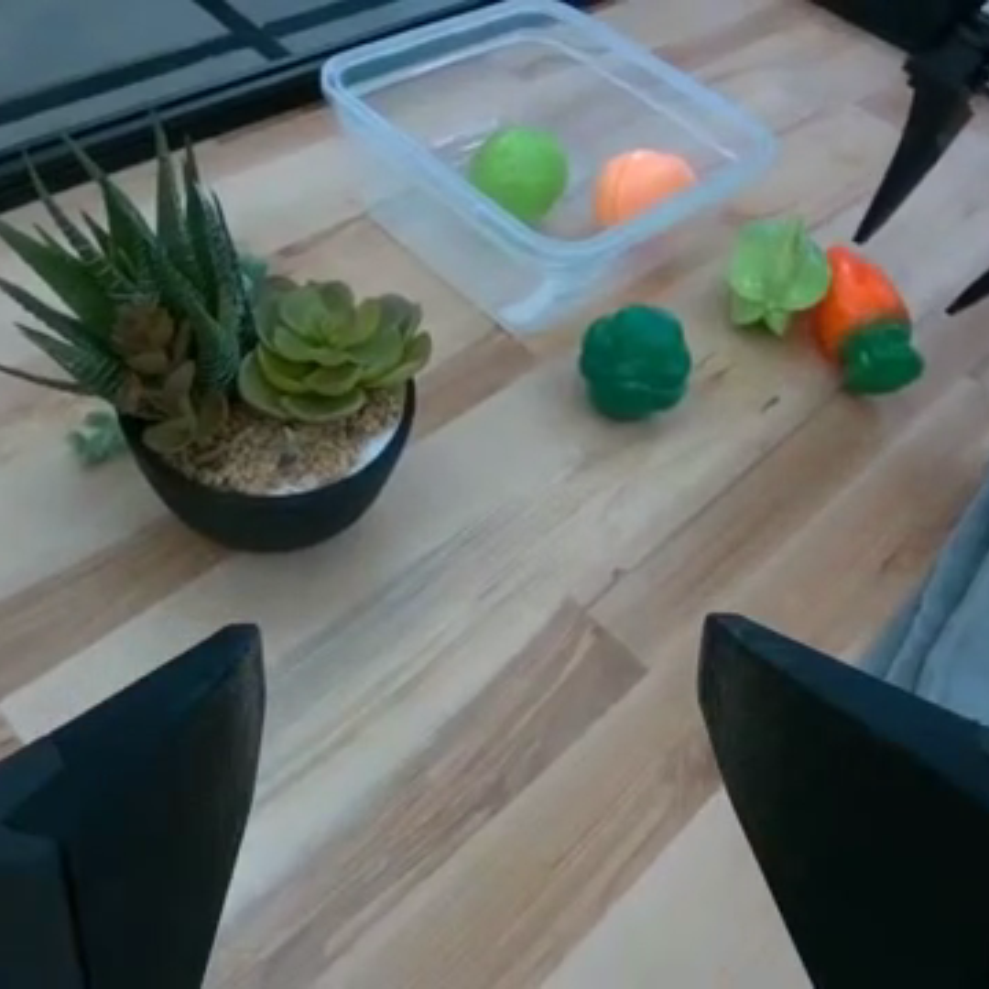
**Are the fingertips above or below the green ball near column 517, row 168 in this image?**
Below

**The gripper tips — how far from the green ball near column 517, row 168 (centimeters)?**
Approximately 37.7 cm

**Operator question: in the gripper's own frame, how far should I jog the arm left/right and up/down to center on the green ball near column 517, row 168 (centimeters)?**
Right 4.8 cm, up 6.1 cm

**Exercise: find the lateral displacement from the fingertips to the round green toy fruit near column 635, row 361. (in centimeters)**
Right 8.8 cm

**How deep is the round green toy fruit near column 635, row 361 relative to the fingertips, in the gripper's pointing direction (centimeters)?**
Approximately 27.1 cm

